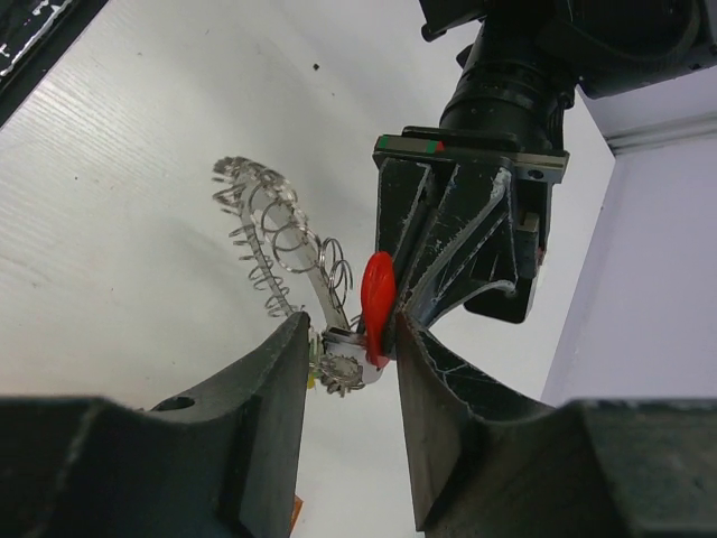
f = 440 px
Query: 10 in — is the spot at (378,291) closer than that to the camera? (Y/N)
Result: Y
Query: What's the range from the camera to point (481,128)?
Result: Estimated at 8.1 in.
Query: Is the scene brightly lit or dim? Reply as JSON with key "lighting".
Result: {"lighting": "dim"}
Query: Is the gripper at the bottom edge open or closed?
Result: Partly open, with a gap between the fingers
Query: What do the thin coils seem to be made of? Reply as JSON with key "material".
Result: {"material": "metal"}
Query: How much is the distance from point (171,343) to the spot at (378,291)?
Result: About 9.8 in, straight-line.
